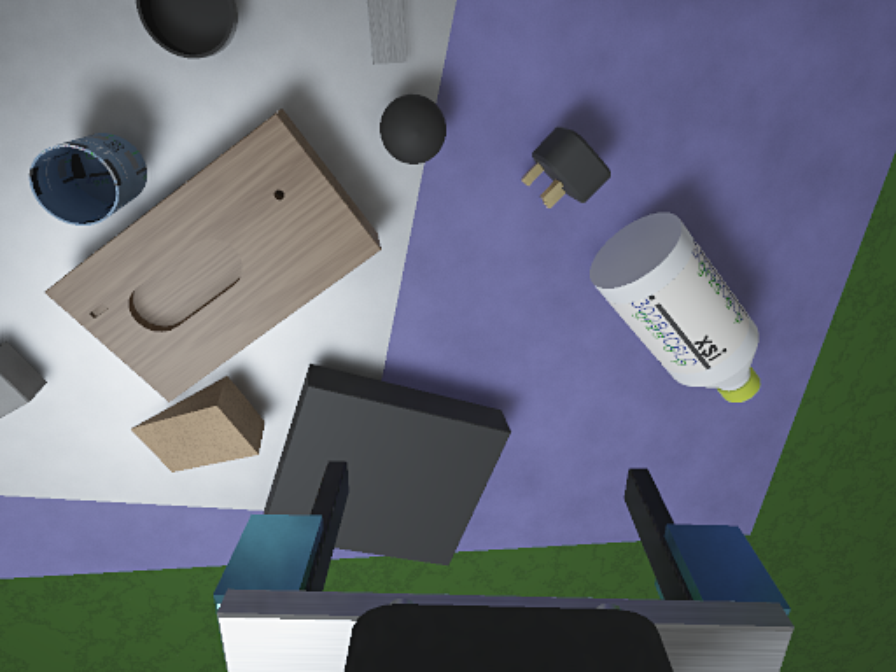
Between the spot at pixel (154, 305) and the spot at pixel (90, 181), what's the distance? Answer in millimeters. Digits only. 80
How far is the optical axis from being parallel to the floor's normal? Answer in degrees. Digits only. 27
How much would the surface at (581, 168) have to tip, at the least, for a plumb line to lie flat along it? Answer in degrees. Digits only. 90
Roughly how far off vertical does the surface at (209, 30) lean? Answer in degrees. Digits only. 90
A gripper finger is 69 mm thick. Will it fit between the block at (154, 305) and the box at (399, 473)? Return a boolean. false
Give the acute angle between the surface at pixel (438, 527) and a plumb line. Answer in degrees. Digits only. 90
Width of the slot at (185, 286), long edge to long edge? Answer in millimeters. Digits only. 32
